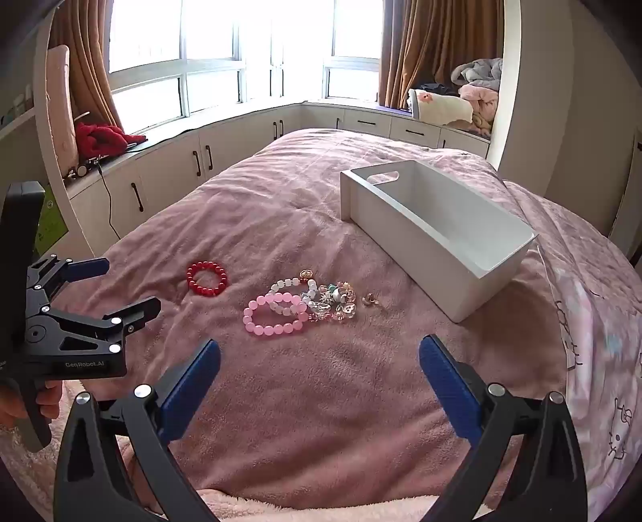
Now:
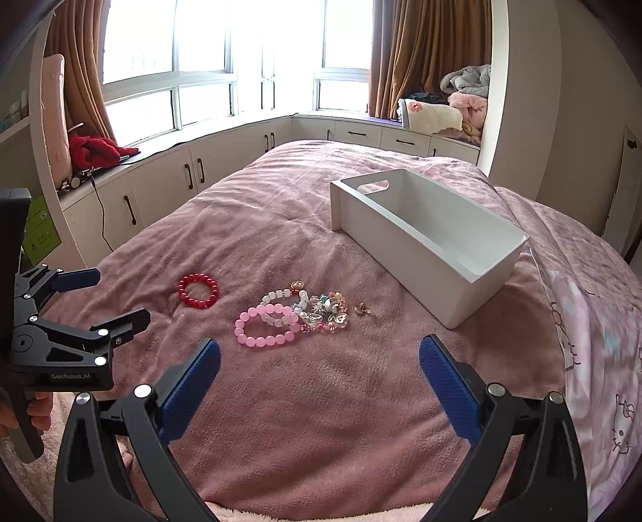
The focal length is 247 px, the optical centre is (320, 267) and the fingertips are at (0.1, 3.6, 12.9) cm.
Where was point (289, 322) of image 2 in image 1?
[298, 311]
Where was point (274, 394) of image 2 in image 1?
[281, 383]
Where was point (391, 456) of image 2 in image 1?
[395, 447]
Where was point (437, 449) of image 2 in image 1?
[440, 442]
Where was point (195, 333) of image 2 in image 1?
[203, 321]
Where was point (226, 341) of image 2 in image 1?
[234, 328]
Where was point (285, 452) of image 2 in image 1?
[290, 440]
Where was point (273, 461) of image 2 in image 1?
[278, 449]
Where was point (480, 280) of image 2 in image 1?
[488, 276]
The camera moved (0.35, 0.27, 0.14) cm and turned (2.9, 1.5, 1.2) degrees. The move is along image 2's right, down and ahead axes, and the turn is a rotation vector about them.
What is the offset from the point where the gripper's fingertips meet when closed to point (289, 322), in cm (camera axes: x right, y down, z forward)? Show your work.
Same point in image 1: (298, 311)
Lens distortion: small
Corrected for the turn = (298, 311) rotated by (-2.9, -1.5, -1.2) degrees = (292, 325)
Disparity in x = 292 − 289 = 3 px, too small to triangulate
Estimated depth ≈ 29.8 cm
Right of the camera ≈ -3.8 cm
Down from the camera ≈ 6.9 cm
Offset = (right, down, depth) − fingertips = (-3.8, 6.9, 29.8) − (0.1, 3.6, 12.9) = (-3.9, 3.3, 16.9) cm
Is that point where the fingertips would close? no
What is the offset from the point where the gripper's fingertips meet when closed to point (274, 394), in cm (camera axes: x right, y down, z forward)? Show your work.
Same point in image 1: (281, 383)
Lens distortion: too large to triangulate
Estimated depth ≈ 22.6 cm
Right of the camera ≈ -4.7 cm
Down from the camera ≈ 13.1 cm
Offset = (right, down, depth) − fingertips = (-4.7, 13.1, 22.6) − (0.1, 3.6, 12.9) = (-4.8, 9.5, 9.7) cm
Is that point where the fingertips would close? no
